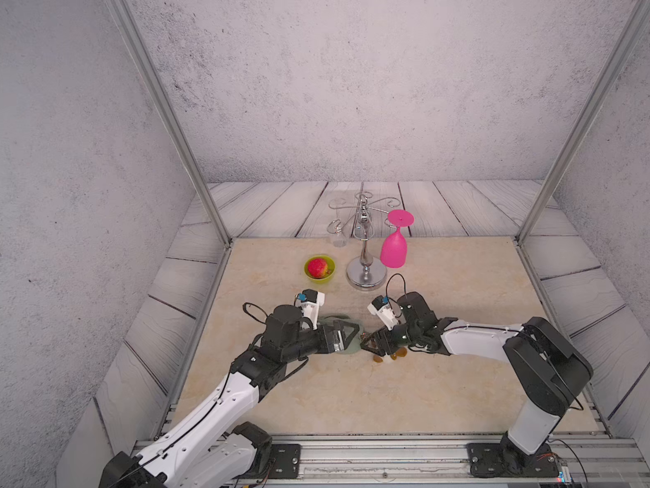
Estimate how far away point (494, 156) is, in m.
1.010
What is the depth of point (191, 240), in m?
1.034
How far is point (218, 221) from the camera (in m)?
1.185
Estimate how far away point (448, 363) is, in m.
0.910
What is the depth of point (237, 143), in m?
0.974
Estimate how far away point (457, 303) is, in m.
1.042
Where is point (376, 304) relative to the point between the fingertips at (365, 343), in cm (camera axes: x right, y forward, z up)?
2.7, -4.8, 11.6
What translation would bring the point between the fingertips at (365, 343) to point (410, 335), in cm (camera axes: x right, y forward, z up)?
10.8, -10.0, 4.5
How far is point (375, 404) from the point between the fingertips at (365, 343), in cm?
16.0
